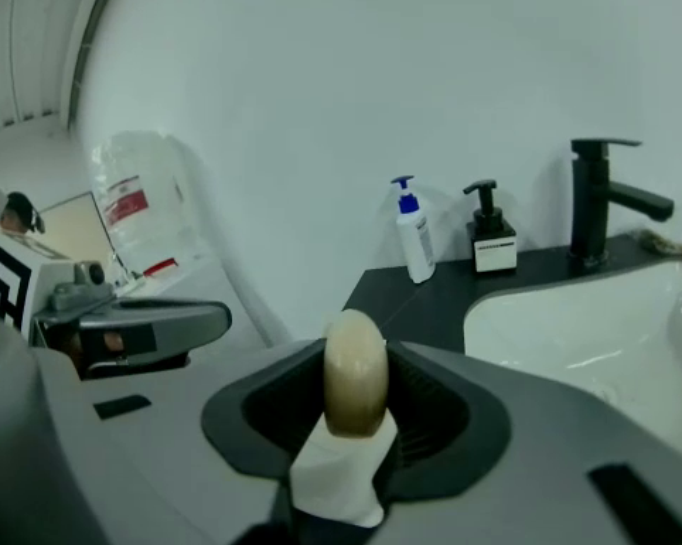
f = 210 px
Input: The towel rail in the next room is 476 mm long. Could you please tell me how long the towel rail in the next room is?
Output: The towel rail in the next room is 476 mm long.
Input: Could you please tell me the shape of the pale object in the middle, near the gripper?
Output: Rounded, elongated oval
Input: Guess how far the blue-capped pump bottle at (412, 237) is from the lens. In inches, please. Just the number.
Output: 12.1
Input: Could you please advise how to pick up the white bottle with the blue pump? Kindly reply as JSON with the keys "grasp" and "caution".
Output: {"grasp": "hold it around the body and keep it upright", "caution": "avoid pressing down on the pump"}
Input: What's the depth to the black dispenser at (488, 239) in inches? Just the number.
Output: 10.4
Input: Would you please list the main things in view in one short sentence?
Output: In view are two pump bottles, a black faucet, a white sink, a black counter, a plastic-wrapped package and a pale oval object by the gripper.
